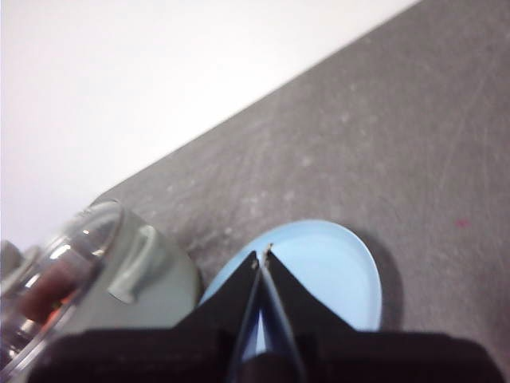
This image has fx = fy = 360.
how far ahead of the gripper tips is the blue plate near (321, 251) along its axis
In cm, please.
Roughly 19.5 cm.
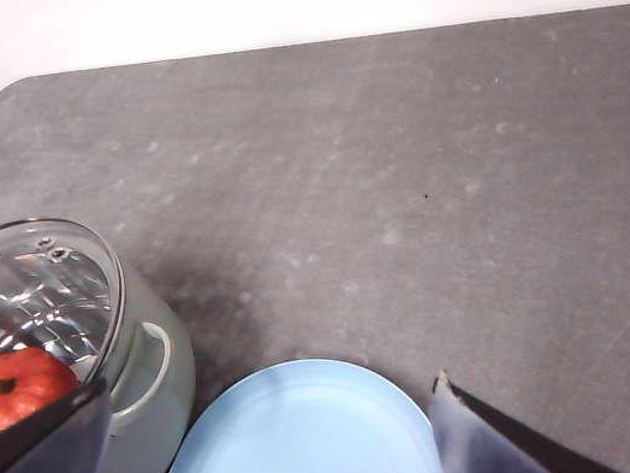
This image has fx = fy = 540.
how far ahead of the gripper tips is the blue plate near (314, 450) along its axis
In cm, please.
Roughly 21.3 cm.
